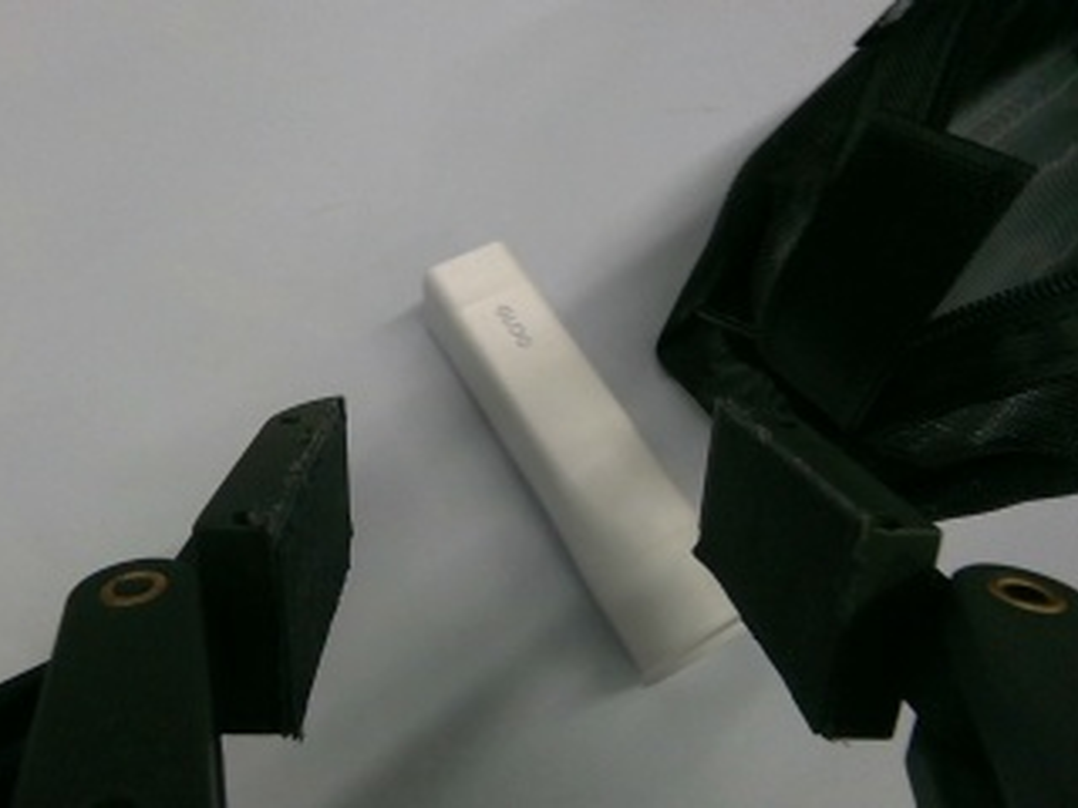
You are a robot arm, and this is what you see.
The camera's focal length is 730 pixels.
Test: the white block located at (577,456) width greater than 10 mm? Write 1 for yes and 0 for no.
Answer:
1
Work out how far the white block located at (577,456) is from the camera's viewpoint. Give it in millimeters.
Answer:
Estimated at 133 mm.
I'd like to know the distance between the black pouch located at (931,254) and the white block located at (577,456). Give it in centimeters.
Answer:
It comes to 6 cm.
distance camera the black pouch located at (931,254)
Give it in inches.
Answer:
About 4 in.
